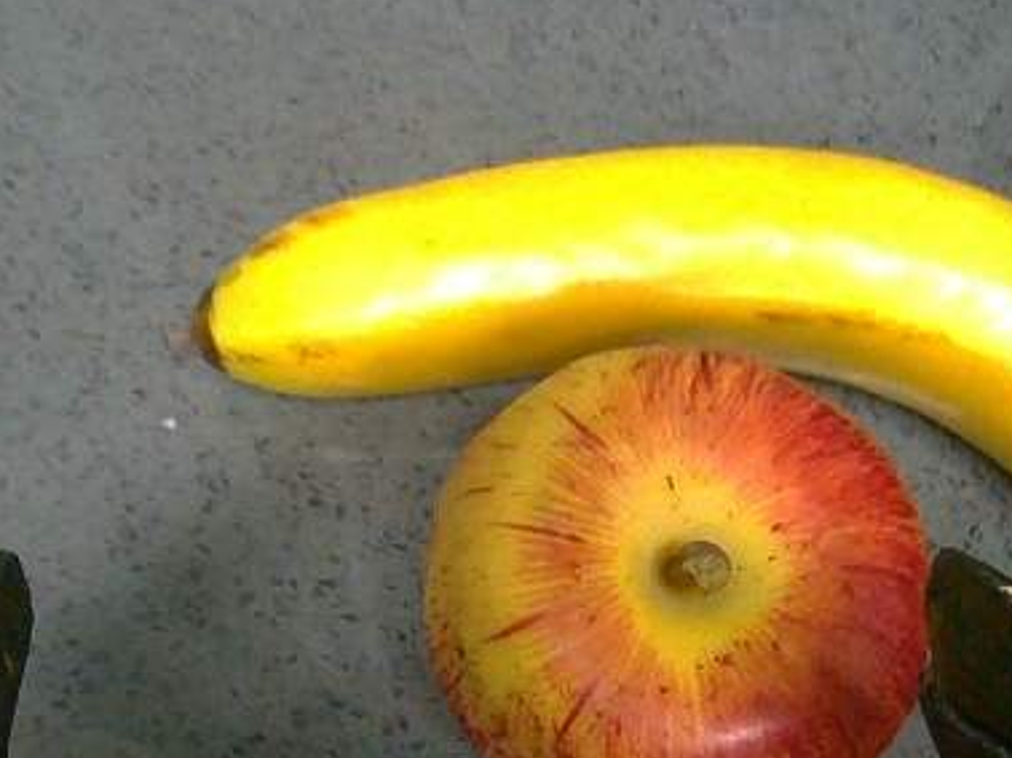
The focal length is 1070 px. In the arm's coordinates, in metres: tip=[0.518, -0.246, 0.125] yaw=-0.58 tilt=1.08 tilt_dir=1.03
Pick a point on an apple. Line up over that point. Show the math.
Apple: at (678, 550)
Going straight down, the gripper lands at: (447, 699)
Offset right in the image ~ 0.030 m
Offset up in the image ~ 0.016 m
Image right, in the arm's axes = (cos(yaw), sin(yaw)) = (cos(-0.58), sin(-0.58)) = (0.836, -0.548)
Image up, in the arm's axes = (-sin(yaw), cos(yaw)) = (0.548, 0.836)
Move = offset right * image right + offset up * image up = 0.030 * (0.836, -0.548) + 0.016 * (0.548, 0.836) = (0.034, -0.003) m
New position = tip + move = (0.518, -0.246) + (0.034, -0.003) = (0.552, -0.249) m
Length of the move = sqrt(0.034**2 + (-0.003)**2) = 0.034 m
Lined up before moving (within 0.02 m)? 0.034 >= 0.02, so no
